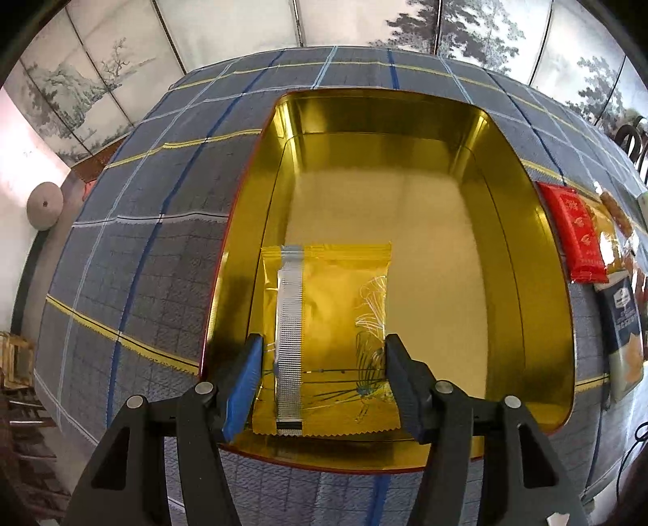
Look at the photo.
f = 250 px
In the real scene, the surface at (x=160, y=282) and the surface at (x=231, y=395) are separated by fourteen centimetres, point to point.
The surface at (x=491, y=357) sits twelve centimetres from the camera.
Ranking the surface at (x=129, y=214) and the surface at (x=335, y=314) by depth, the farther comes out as the surface at (x=129, y=214).
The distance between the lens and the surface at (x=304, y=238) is sixteen centimetres.
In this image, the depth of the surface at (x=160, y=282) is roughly sixteen centimetres.
